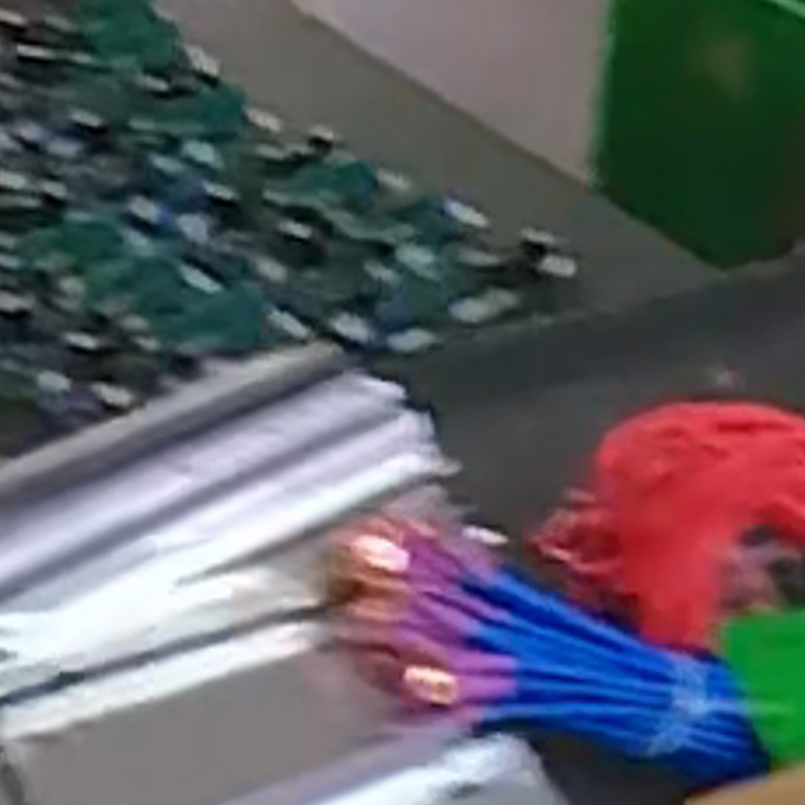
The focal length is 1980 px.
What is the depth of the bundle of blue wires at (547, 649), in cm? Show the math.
Endpoints: (329, 556), (760, 771)
Real span ≈ 19.0 cm
Span in pixels = √((760 - 329)² + (771 - 556)²) = 482 px
Distance from the camera = focal length × real span / span in pixels = 1980 × 19.0 / 482 = 78.0 cm
